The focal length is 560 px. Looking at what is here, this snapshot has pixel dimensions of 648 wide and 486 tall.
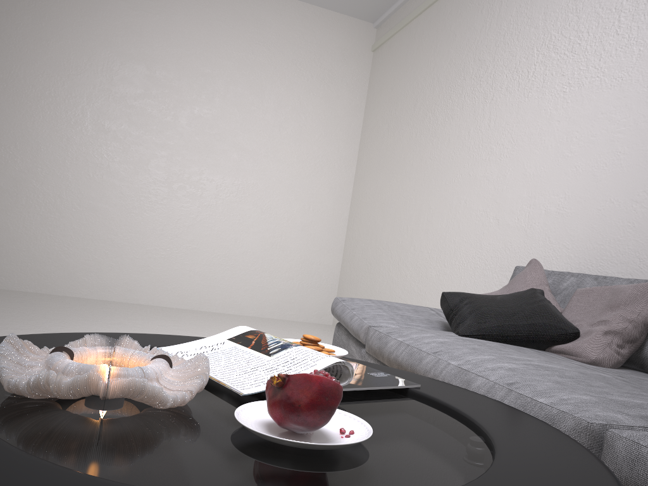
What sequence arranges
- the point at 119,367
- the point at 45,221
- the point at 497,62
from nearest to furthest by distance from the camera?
the point at 119,367 → the point at 497,62 → the point at 45,221

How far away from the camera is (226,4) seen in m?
5.43

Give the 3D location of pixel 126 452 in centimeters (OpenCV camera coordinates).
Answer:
(-21, 20, 53)

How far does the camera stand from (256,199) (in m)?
5.56

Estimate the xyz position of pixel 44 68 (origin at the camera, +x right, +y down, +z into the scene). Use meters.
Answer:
(-2.64, -1.53, 4.91)

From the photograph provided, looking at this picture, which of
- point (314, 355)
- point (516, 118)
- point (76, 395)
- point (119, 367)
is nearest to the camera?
point (76, 395)

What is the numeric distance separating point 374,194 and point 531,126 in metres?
2.25

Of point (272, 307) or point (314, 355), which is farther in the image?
point (272, 307)

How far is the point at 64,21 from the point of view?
4.96m

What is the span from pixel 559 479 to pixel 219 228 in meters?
5.06

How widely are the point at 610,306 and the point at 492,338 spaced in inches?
16.5

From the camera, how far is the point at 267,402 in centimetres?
65

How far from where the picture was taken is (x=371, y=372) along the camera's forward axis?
106 centimetres

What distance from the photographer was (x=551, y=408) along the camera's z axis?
3.68 ft

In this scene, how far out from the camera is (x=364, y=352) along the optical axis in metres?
2.04

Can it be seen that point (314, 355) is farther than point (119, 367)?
Yes

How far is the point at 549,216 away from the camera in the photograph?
294 cm

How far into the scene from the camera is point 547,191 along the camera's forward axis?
9.81 feet

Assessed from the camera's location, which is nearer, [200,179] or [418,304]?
[418,304]

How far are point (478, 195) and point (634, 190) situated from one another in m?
1.23

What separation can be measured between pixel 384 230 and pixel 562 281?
8.84ft

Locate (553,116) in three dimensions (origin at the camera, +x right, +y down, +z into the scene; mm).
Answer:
(1120, -690, 3036)

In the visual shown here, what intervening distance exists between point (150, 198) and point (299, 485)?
5.07 metres
